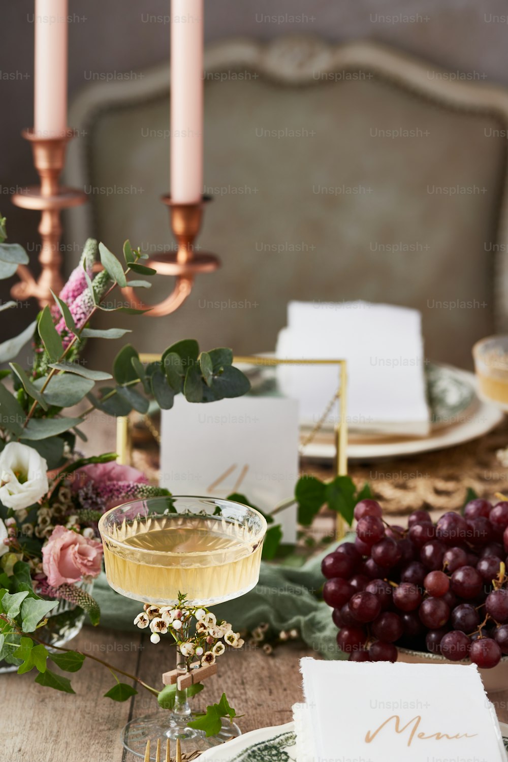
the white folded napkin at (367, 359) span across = 133mm
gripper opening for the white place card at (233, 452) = 112mm
